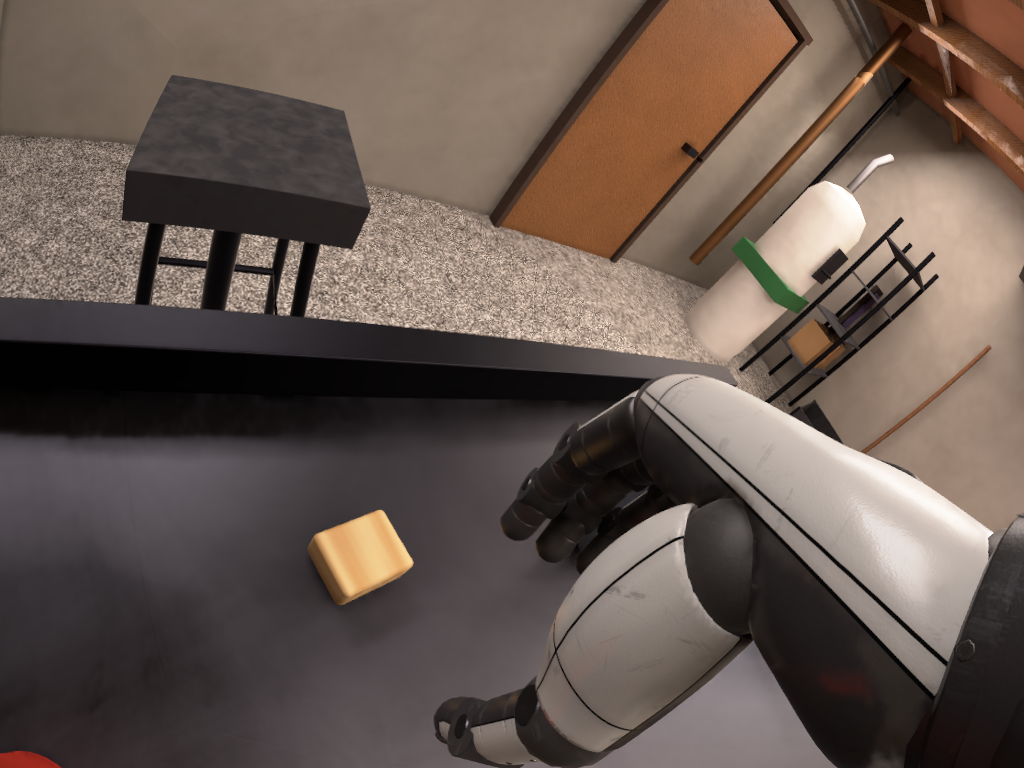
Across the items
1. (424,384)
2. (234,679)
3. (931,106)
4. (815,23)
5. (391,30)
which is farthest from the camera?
(931,106)

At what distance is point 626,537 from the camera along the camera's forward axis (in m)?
0.108

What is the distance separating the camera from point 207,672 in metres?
0.210

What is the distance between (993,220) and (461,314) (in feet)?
14.436

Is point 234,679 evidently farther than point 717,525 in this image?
Yes

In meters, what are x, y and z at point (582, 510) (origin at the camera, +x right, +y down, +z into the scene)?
(0.037, 0.067, 0.254)

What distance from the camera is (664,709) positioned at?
0.311ft

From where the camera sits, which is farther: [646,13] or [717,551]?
[646,13]

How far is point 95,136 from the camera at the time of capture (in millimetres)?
1505

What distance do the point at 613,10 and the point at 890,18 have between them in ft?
8.051

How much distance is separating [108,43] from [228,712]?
7.996 feet

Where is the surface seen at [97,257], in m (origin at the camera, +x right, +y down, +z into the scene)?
(-1.451, -0.443, 1.266)

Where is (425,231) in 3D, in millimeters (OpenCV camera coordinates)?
(-451, -795, 2471)

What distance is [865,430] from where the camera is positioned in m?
3.587

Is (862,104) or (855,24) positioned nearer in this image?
(855,24)

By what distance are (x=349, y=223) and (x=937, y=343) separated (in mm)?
4471

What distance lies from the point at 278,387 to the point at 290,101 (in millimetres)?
938

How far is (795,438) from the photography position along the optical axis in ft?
0.313

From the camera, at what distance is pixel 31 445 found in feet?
0.694

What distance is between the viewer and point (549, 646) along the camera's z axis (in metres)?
0.111

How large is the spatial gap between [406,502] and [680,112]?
309.8cm

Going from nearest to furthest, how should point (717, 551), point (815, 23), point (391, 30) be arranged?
point (717, 551)
point (391, 30)
point (815, 23)

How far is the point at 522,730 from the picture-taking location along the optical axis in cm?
11.1
